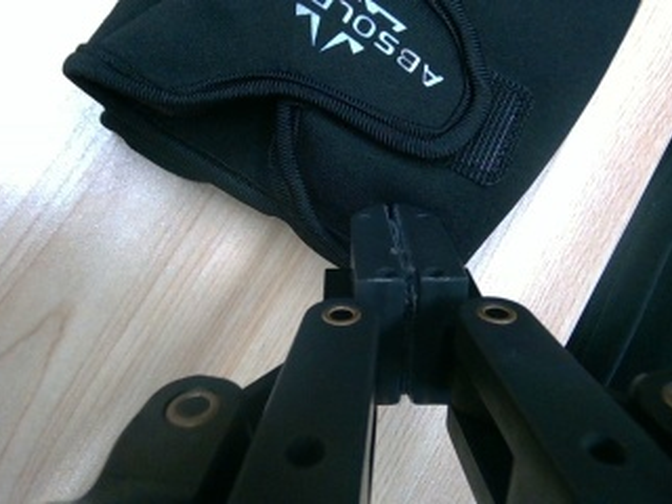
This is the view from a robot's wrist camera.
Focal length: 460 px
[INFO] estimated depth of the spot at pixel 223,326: 11.8 centimeters.
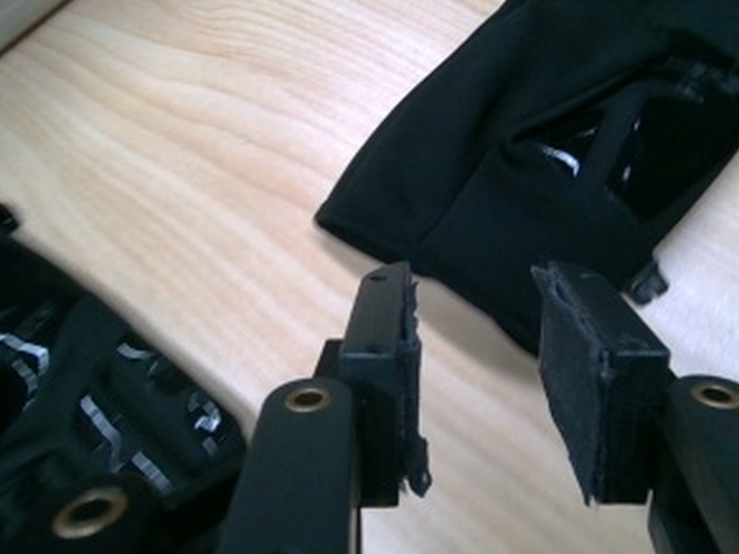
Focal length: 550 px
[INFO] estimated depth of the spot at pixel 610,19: 17.7 centimeters.
